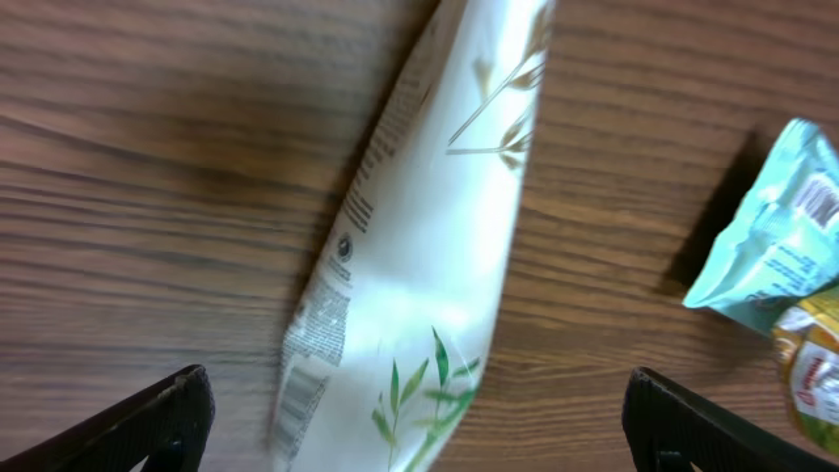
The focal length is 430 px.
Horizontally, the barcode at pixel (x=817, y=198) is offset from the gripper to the right.
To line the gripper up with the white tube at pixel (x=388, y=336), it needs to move 0.8 cm left.
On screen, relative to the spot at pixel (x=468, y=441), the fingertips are higher.
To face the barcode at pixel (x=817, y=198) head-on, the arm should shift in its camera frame up.
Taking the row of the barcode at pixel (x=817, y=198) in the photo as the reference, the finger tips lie below it.
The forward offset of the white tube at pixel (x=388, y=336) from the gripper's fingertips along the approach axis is 2.8 cm.
